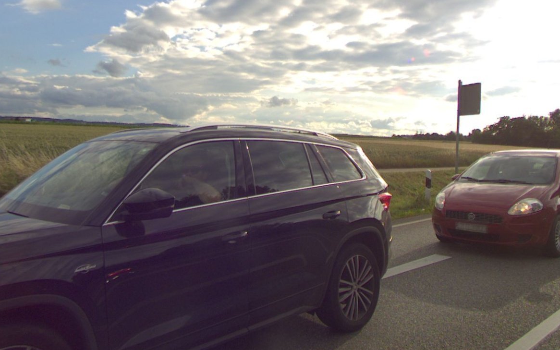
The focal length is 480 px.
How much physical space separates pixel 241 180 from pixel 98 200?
4.92 feet

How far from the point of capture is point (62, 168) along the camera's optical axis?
140 inches

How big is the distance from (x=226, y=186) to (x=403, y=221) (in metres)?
7.57

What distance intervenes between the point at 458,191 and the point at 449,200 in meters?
0.23

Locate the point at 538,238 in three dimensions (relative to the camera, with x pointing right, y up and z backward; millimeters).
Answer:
(3409, -803, -6950)

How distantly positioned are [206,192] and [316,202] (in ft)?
3.29

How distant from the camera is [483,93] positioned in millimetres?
16319

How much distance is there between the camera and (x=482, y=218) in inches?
292

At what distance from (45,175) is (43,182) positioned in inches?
3.6

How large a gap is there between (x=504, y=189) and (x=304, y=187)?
15.7 ft

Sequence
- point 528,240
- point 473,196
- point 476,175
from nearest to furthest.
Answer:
point 528,240
point 473,196
point 476,175

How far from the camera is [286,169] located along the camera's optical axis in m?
4.12

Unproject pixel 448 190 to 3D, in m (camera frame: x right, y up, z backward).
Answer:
(2.55, -0.22, -7.81)

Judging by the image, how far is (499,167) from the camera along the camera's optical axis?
9404mm

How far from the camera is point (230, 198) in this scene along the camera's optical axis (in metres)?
3.28

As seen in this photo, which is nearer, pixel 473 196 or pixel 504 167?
pixel 473 196

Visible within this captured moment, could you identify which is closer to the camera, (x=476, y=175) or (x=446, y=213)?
(x=446, y=213)

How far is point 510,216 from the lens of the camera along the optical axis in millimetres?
6912

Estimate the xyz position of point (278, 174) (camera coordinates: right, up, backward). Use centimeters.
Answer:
(-3, 1, -400)

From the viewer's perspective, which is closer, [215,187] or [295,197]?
[215,187]

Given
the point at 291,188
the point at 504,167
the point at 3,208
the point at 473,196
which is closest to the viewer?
the point at 3,208

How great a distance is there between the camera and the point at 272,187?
4022 millimetres

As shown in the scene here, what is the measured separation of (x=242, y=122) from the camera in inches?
138
